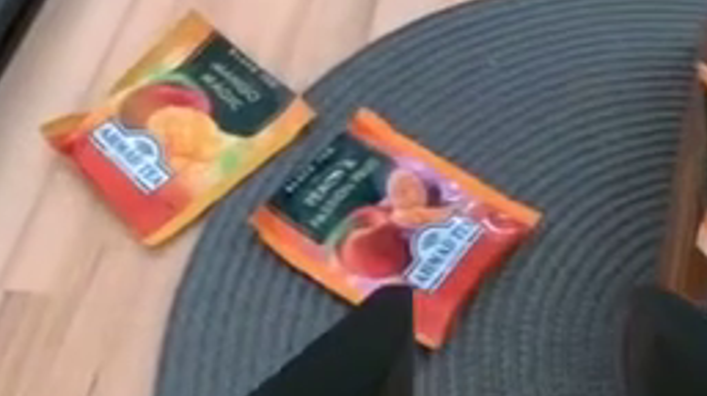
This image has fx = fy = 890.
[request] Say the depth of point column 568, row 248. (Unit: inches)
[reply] 12 in.
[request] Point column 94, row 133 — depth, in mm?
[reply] 320 mm.
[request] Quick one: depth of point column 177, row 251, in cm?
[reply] 30 cm.
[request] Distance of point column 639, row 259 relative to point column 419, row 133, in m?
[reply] 0.09 m.
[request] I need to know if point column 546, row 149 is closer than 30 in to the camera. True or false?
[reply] True.
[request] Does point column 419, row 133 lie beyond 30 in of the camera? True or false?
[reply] False.
